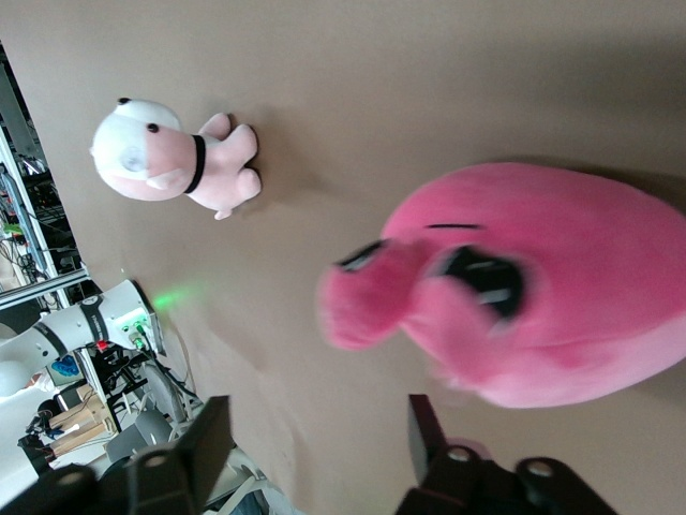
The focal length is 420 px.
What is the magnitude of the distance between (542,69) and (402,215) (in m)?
0.138

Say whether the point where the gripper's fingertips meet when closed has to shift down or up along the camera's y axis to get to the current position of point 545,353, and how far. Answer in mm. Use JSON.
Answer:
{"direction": "up", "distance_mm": 20}

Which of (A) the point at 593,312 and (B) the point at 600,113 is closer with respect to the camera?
(A) the point at 593,312

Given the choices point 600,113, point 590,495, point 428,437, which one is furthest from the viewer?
point 600,113

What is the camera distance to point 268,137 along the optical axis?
1.654ft

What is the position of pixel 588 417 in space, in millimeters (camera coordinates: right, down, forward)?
(198, 129, 334)

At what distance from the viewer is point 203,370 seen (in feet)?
3.378

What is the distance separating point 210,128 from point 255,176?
0.278ft

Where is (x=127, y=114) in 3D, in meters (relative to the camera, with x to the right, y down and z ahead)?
(-0.230, -0.153, 0.434)

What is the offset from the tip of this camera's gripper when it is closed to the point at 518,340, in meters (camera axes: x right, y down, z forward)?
(0.081, -0.027, 0.005)

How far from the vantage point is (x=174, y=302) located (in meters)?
1.004

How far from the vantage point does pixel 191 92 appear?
0.594m

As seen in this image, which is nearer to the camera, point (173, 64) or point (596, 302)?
point (596, 302)

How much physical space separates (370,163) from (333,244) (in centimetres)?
11.8

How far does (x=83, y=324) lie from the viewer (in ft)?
3.495

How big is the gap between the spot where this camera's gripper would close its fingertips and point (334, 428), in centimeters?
52.6

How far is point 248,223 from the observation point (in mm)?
612

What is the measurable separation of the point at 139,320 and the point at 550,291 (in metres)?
1.171

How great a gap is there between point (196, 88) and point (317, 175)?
25.9 cm

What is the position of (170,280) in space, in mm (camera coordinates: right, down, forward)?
(-406, 50, 961)

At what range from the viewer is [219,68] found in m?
0.526

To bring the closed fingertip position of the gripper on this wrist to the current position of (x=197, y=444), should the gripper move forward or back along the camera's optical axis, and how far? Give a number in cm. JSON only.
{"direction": "back", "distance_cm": 4.3}

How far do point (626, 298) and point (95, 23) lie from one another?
0.931 m

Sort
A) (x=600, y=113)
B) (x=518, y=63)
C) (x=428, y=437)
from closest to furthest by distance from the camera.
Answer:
1. (x=428, y=437)
2. (x=600, y=113)
3. (x=518, y=63)

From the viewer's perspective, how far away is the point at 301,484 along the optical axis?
0.832 metres

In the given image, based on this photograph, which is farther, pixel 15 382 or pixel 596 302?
pixel 15 382

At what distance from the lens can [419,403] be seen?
5.67 inches
